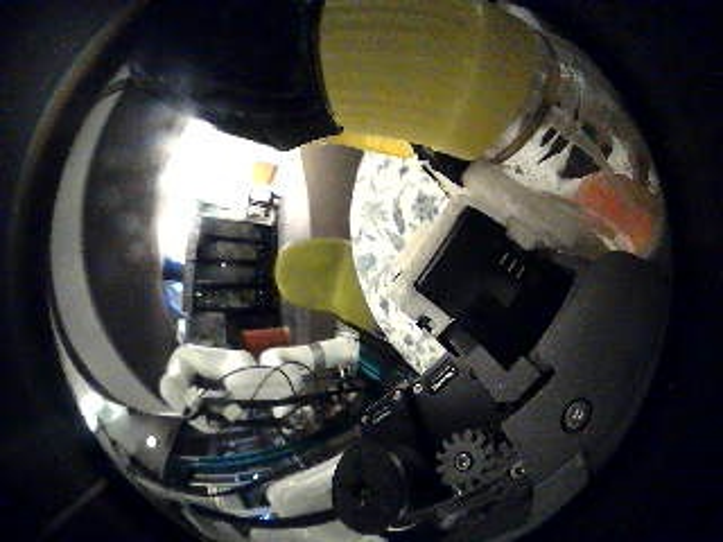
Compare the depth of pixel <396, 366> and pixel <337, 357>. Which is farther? pixel <337, 357>
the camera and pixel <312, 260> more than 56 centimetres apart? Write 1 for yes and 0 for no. 1
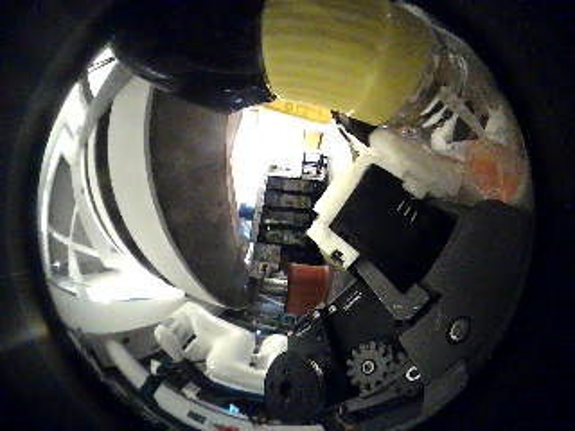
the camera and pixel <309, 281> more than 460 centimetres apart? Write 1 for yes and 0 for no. 0
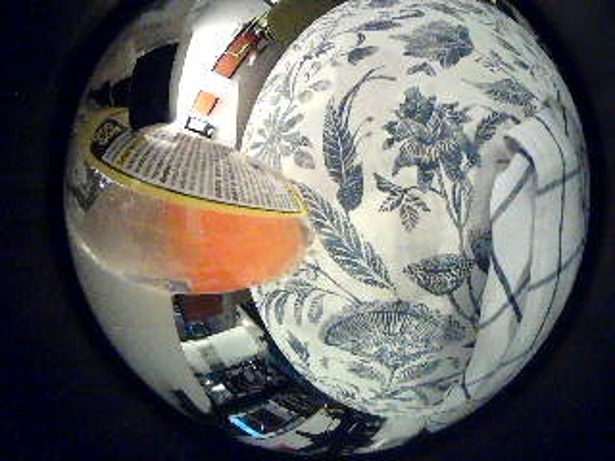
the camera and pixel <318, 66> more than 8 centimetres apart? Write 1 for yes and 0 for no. 1
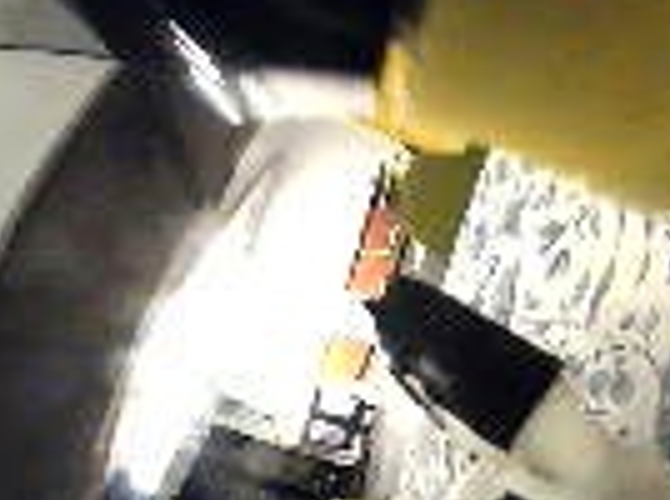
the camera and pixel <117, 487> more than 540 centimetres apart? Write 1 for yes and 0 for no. 0
